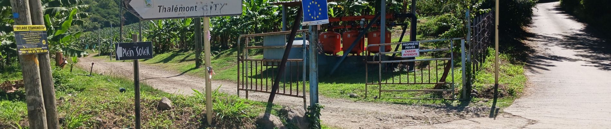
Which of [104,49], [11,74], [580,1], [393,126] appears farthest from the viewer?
[104,49]

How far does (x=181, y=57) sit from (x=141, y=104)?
57.6 feet

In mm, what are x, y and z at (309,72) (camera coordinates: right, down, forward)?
(61, 110, 6234)

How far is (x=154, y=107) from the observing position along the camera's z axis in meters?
5.89

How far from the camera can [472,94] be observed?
8.87 metres

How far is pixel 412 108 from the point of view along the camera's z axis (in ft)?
26.8

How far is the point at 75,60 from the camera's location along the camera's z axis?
13.5 meters

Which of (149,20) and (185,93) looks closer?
(149,20)

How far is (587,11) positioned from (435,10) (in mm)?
7228

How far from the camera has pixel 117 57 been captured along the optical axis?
189 inches

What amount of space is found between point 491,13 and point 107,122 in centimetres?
1092

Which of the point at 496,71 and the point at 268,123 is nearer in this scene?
the point at 268,123

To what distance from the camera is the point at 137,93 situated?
5016mm

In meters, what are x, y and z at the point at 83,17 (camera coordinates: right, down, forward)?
(-7.28, -1.53, 14.58)

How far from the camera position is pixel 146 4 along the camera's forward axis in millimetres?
5359

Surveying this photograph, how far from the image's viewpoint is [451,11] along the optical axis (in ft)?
42.7

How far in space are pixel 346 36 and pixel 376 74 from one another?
190 cm

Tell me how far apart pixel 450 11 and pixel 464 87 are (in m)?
5.36

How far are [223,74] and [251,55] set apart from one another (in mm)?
5243

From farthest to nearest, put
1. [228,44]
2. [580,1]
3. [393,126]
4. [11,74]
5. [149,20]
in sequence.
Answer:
[228,44] > [580,1] > [11,74] > [393,126] > [149,20]

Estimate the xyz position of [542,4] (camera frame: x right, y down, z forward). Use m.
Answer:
(19.03, -4.83, 35.69)

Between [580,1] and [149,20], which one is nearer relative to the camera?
[149,20]

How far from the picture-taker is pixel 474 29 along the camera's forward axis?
381 inches
